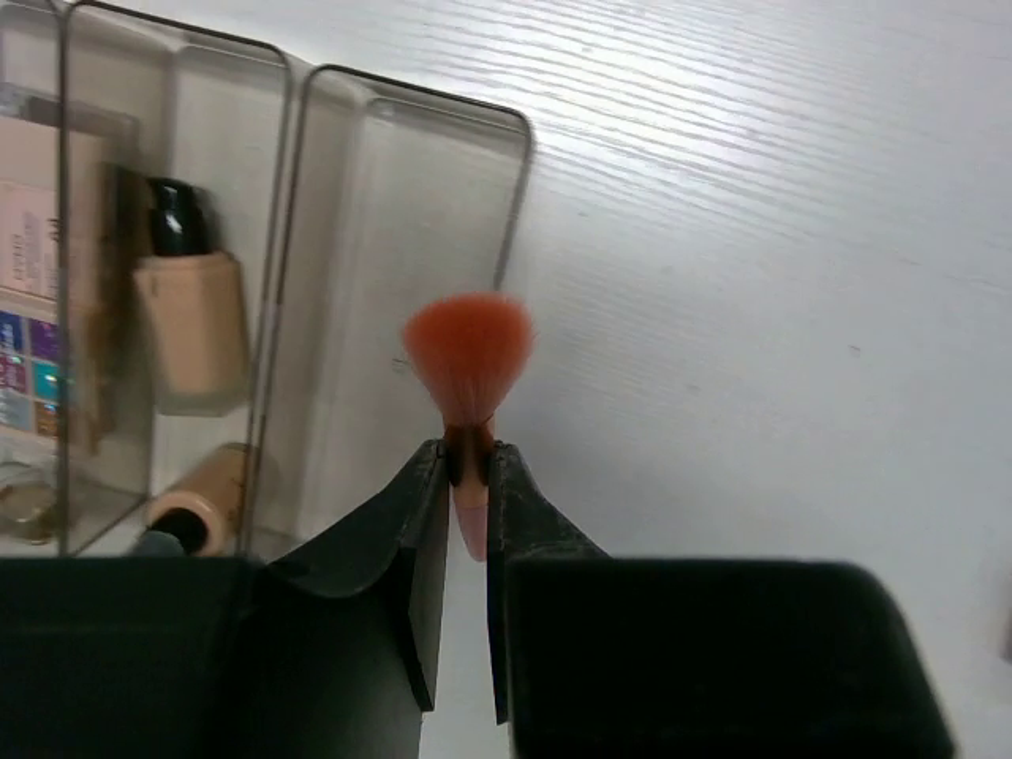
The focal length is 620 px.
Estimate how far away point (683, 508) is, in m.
0.298
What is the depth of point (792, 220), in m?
0.254
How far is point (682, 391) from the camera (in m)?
0.281
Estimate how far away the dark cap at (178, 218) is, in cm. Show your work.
True span ≈ 3.0 cm
Endpoints: (177, 181), (180, 255)
Apparent span = √((180 - 177)² + (255 - 181)²) = 74 px
Distance from the camera = focal length × true span / apparent span = 620 × 3.0 / 74 = 25.1 cm
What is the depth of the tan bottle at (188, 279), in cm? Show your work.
True span ≈ 9.8 cm
Endpoints: (178, 182), (202, 415)
Apparent span = √((202 - 178)² + (415 - 182)²) = 234 px
Distance from the camera = focal length × true span / apparent span = 620 × 9.8 / 234 = 26.0 cm
